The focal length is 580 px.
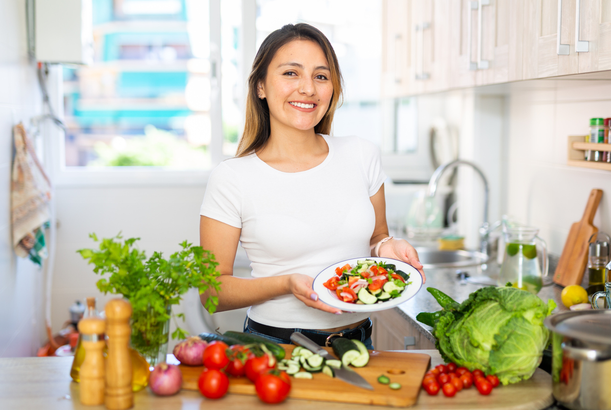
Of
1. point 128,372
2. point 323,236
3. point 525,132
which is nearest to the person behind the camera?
point 128,372

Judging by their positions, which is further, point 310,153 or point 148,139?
point 148,139

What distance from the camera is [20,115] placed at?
93.7 inches

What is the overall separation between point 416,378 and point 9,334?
1742 millimetres

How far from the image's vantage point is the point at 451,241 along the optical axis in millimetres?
2600

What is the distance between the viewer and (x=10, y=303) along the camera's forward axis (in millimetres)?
2242

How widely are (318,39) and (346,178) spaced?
0.37 m

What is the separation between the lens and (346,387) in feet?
3.50

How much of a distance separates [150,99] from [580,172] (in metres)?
2.32

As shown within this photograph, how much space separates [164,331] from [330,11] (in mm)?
2609

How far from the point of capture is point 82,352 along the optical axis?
1.08 metres

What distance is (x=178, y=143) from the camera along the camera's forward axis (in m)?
3.30

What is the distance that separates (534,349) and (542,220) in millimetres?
1287

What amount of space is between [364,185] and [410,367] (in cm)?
56

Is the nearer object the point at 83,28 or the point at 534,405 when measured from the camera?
the point at 534,405

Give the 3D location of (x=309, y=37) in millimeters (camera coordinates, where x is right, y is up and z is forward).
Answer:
(10, 438, 1525)

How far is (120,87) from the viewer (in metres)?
3.32

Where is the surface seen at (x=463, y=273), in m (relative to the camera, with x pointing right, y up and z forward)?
(0.58, -0.25, 2.14)

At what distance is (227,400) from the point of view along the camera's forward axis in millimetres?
1047

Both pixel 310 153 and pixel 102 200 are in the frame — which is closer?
pixel 310 153

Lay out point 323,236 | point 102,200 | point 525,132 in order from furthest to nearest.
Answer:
point 102,200, point 525,132, point 323,236

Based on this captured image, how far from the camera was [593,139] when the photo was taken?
172 cm

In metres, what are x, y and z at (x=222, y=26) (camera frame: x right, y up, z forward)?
(-0.44, 0.95, 3.10)
